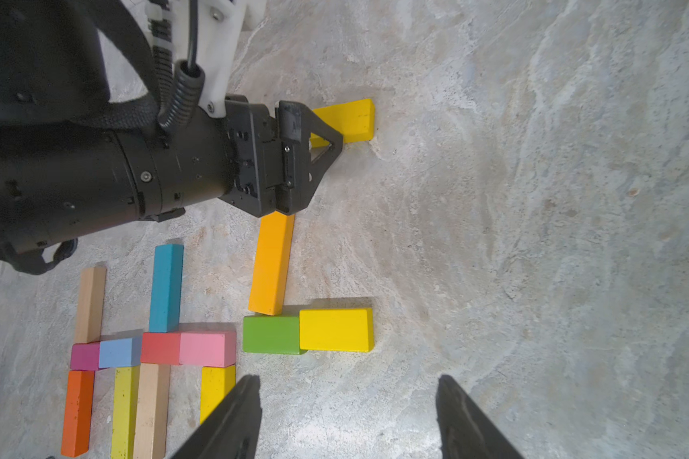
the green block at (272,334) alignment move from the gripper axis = 6.5 cm to the left, then 9.4 cm down
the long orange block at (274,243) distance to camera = 25.2 cm
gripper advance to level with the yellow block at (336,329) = 9.8 cm
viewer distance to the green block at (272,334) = 23.8 cm
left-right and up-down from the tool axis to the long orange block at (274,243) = 6.7 cm to the left, then 3.4 cm down
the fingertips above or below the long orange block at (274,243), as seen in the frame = below
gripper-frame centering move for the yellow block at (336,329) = 0.8 cm to the left, then 7.4 cm down
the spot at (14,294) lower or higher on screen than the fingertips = higher
